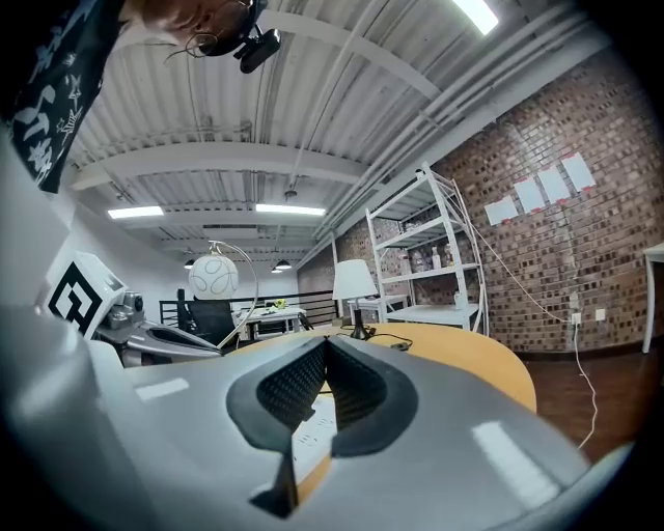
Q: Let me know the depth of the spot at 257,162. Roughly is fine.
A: 150 centimeters
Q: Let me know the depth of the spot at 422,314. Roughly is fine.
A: 129 centimeters
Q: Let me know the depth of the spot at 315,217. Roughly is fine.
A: 332 centimeters
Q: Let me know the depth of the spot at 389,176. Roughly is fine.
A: 214 centimeters
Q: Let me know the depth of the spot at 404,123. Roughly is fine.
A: 144 centimeters
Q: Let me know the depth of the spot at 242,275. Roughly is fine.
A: 455 centimeters
